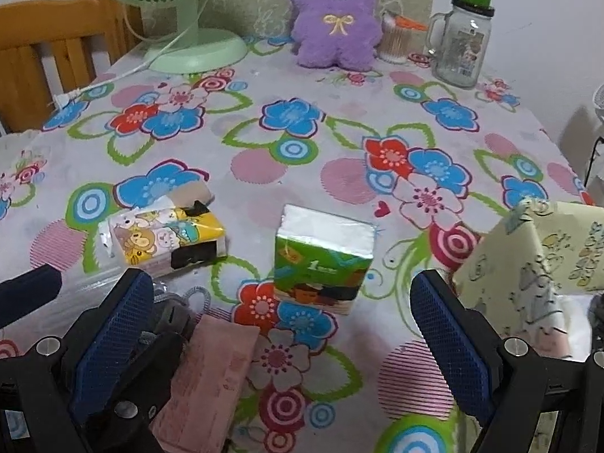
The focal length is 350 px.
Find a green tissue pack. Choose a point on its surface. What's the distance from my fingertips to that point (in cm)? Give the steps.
Where the fingertips would meet: at (284, 274), depth: about 12.9 cm
Green tissue pack: at (323, 260), depth: about 18.1 cm
Ahead = object depth - fingertip depth = 18.1 - 12.9 = 5.2 cm
Right of the fingertips: about 2.1 cm
Down from the fingertips: about 0.7 cm
Distance = sqrt(ahead^2 + right^2 + down^2) = sqrt(5.2^2 + 2.1^2 + 0.7^2) = 5.7 cm
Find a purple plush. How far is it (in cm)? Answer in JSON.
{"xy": [334, 11], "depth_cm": 47.8}
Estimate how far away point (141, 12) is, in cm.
62.2
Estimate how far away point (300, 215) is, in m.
0.191
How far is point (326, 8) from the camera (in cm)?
47.9
